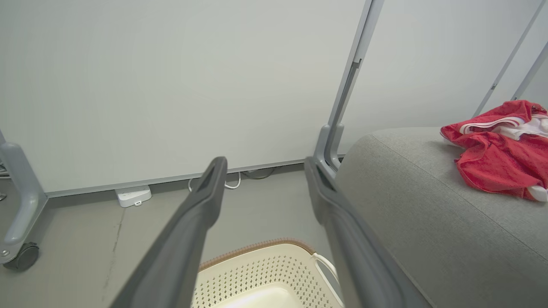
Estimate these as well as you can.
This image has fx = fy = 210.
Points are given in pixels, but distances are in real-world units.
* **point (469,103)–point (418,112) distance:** 0.470 meters
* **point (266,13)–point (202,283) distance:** 0.651 meters
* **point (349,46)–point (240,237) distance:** 0.714 meters
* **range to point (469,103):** 1.196 meters
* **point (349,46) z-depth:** 0.700 meters
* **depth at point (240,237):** 0.627 meters
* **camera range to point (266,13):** 0.546 meters
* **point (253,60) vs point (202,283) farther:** Point (253,60)
